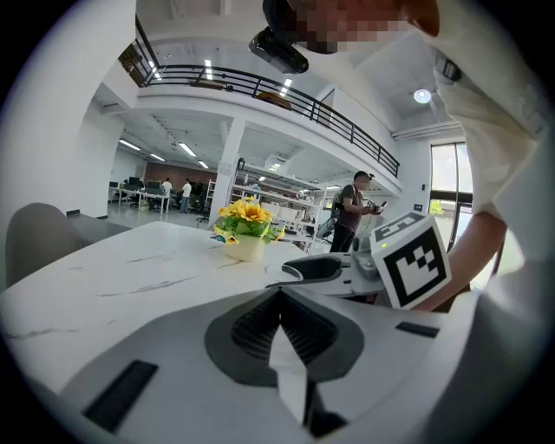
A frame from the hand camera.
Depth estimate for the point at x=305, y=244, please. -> Approx. 10.4 ft
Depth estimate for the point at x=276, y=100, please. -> Approx. 7.8 ft
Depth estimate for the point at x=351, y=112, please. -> Approx. 9.5 ft
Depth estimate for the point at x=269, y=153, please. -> Approx. 12.3 ft
